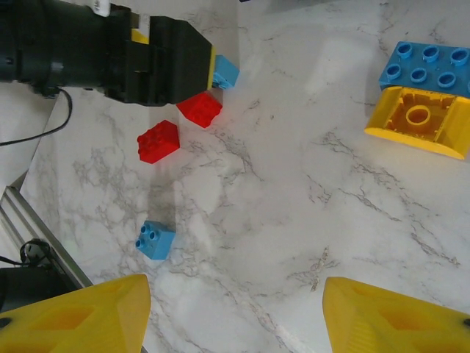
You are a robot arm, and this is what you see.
If the yellow brick near [418, 121] is to end up where the loose blue brick near [155, 240] is now, must it go left or right in the camera view? -> left
To separate the loose blue brick near [155, 240] from the yellow brick near [418, 121] by inserting the gripper between them, on which side of the loose blue brick near [155, 240] does it enter in the image, left or right? -> right
